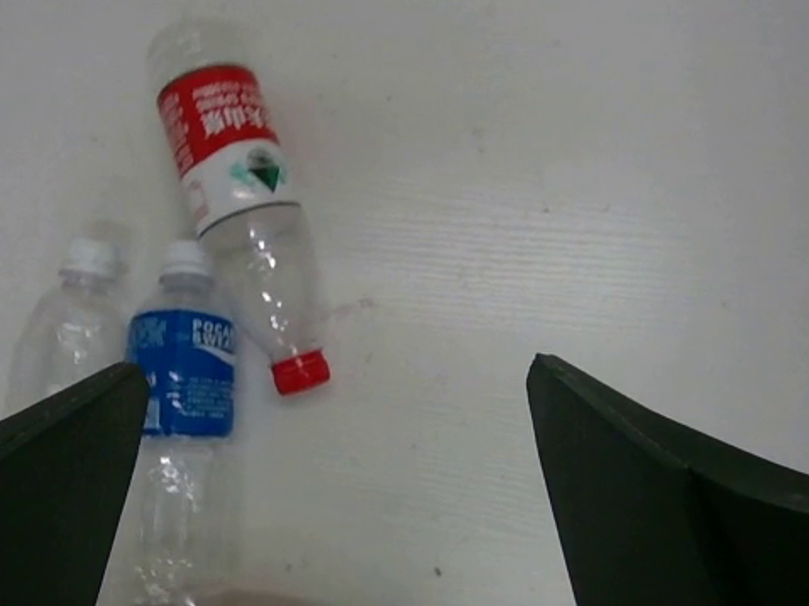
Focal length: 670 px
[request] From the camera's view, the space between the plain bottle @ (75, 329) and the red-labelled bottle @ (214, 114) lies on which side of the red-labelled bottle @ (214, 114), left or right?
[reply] left
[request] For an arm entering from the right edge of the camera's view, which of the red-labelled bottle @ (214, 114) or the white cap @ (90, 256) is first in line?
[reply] the red-labelled bottle
